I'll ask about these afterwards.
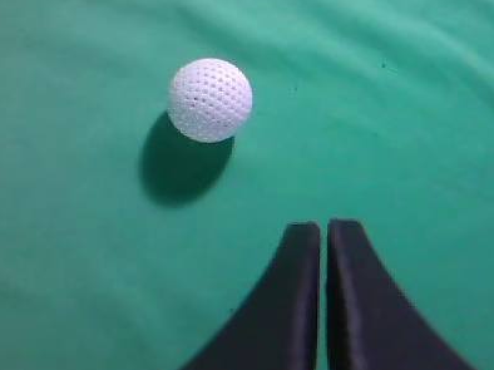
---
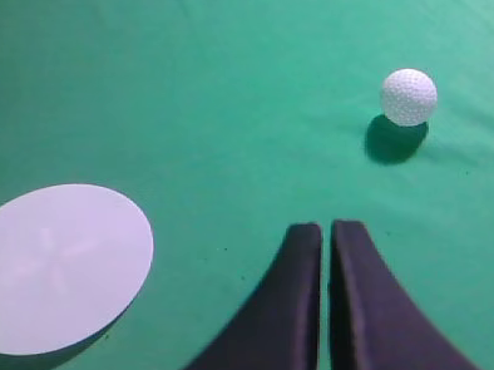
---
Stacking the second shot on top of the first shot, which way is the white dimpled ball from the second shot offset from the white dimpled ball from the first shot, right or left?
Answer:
Right.
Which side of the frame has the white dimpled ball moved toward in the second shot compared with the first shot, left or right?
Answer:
Right.
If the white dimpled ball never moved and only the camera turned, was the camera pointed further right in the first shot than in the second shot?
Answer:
Yes.
